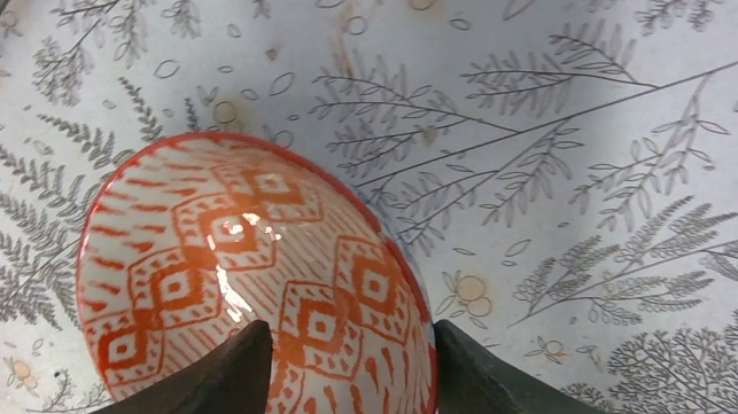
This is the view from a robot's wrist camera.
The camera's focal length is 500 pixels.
What's the range from the camera to the pink patterned bowl located at 191,284? Round it.
Answer: 0.16 m
The pink patterned bowl located at 191,284, relative to the gripper: left side or right side?
Answer: left
